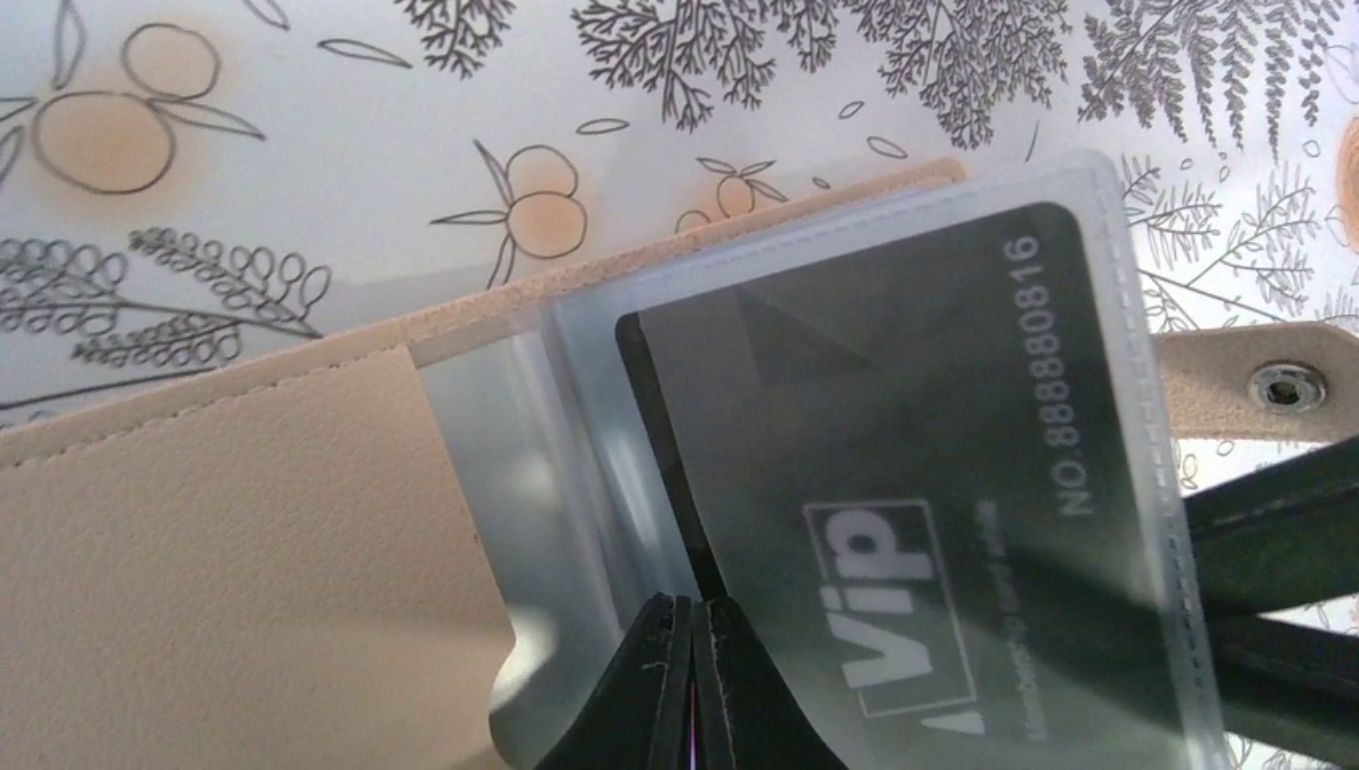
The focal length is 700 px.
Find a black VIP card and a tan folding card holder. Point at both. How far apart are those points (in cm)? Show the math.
Black VIP card: at (875, 389), depth ≈ 7.5 cm
Tan folding card holder: at (257, 624), depth ≈ 7.3 cm
Offset in the image plane ≈ 7.0 cm
Depth offset = 7.5 - 7.3 = 0.2 cm
Straight-line distance = sqrt(offset in the image plane^2 + depth offset^2) = sqrt(7.0^2 + 0.2^2) = 7.0 cm
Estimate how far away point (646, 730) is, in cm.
6.1
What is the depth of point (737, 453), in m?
0.086
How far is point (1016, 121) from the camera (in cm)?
13.5
